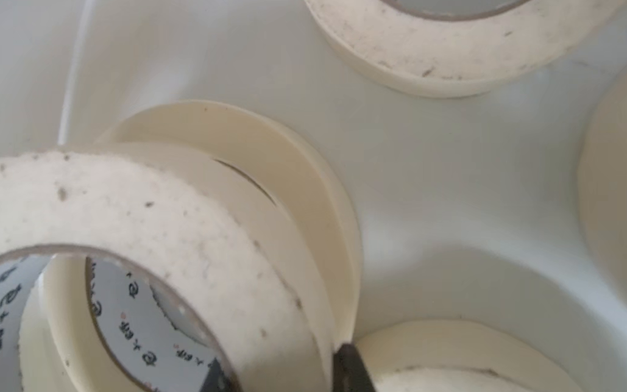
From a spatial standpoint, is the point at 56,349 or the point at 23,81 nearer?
the point at 23,81

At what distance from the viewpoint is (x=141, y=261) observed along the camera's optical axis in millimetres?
80

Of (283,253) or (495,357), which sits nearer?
(283,253)

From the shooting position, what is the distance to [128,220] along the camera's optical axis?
79 millimetres

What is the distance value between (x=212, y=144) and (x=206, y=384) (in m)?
0.074

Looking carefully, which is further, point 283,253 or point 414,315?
point 414,315

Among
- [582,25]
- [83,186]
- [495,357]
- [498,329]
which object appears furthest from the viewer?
[498,329]

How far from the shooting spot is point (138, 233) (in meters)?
0.079

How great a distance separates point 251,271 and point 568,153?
0.428 ft

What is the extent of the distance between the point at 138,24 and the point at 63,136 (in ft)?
0.167

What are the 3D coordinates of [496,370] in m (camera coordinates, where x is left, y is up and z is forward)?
(-0.053, -0.046, 0.132)

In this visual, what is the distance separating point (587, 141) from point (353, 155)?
0.081 m

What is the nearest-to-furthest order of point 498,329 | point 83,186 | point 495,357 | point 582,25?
point 83,186, point 582,25, point 495,357, point 498,329

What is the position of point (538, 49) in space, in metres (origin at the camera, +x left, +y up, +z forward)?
(-0.065, 0.040, 0.120)

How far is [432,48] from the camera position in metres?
0.125

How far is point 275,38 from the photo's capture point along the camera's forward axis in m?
0.168

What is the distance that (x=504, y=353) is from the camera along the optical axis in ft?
0.476

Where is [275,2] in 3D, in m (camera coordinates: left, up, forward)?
(0.016, 0.077, 0.167)

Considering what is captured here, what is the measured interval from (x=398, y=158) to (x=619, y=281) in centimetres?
7.7

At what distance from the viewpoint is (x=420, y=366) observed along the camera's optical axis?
0.134 m

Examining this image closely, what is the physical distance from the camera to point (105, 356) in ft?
0.496

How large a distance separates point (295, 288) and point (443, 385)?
0.246 ft

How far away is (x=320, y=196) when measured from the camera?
13.4cm
